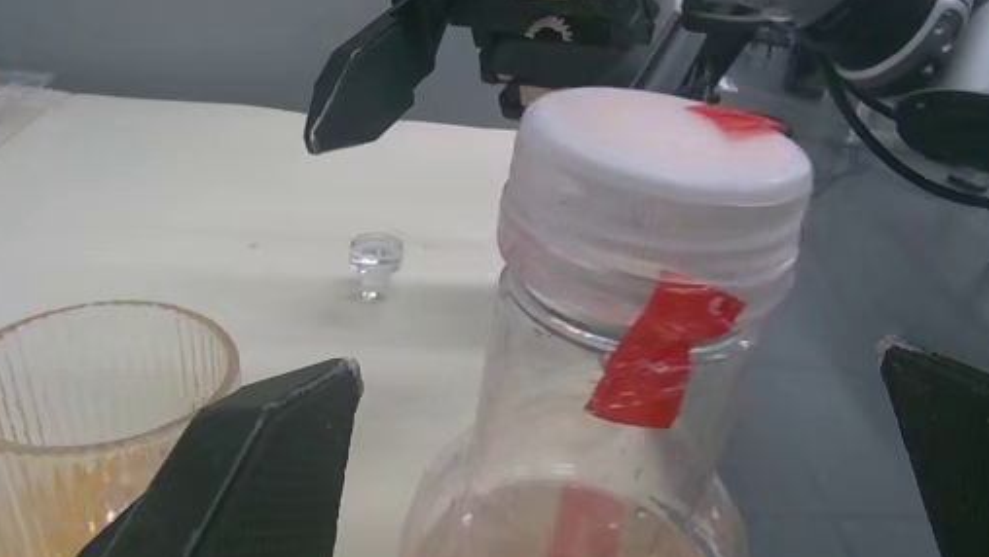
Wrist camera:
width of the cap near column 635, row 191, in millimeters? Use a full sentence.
From the image, the width of the cap near column 635, row 191 is estimated at 35 millimeters.
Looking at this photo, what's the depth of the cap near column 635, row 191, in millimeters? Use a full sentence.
Along the camera's viewing axis, the cap near column 635, row 191 is 82 millimeters out.
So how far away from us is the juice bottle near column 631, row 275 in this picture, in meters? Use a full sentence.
From the lens, the juice bottle near column 631, row 275 is about 0.086 meters away.
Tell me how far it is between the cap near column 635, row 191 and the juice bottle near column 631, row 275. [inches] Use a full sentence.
The distance separating the cap near column 635, row 191 and the juice bottle near column 631, row 275 is roughly 0.4 inches.
